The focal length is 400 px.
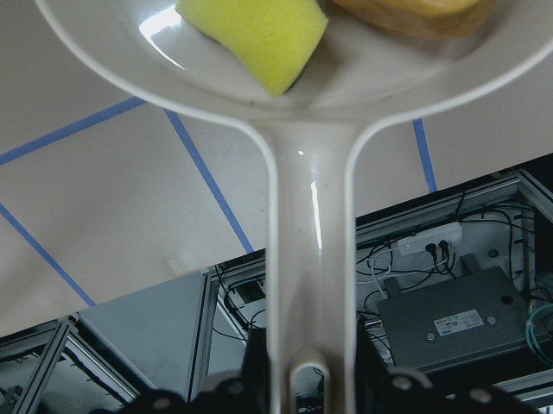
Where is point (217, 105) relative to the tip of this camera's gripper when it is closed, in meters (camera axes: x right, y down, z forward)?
(-0.037, -0.101, 0.007)

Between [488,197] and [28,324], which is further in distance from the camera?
[488,197]

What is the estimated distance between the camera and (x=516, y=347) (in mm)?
1103

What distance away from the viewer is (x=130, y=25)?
19.0 centimetres

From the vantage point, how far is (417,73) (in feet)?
0.62

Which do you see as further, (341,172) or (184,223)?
(184,223)

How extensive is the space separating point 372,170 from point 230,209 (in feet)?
0.56

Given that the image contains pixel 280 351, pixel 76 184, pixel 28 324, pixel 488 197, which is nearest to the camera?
pixel 280 351

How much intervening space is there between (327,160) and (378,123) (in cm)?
2.4

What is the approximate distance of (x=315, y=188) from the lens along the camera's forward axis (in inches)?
5.52

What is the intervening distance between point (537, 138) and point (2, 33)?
1.790 ft

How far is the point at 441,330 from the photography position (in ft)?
4.00

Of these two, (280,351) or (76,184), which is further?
(76,184)

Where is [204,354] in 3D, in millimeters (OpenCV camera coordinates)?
(-211, 421, 1156)

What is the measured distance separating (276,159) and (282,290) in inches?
1.78

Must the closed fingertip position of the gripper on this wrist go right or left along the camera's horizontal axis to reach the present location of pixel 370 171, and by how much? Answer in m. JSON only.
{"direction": "right", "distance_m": 0.092}

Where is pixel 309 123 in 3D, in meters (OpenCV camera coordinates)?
(0.012, -0.030, 0.144)

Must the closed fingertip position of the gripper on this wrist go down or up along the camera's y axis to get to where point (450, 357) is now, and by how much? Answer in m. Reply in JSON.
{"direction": "down", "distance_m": 0.369}

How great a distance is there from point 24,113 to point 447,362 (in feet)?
3.83

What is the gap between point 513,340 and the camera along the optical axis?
111.8 centimetres

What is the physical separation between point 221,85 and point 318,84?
0.155ft

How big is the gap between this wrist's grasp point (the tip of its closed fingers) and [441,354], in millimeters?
1156

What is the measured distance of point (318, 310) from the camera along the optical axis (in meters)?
0.14

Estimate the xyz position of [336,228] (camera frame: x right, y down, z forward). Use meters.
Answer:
(0.020, 0.007, 0.138)

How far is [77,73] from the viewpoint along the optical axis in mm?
378

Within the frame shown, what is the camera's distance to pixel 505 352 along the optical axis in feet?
3.63

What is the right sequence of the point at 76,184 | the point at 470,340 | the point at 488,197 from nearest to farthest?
the point at 76,184 → the point at 470,340 → the point at 488,197
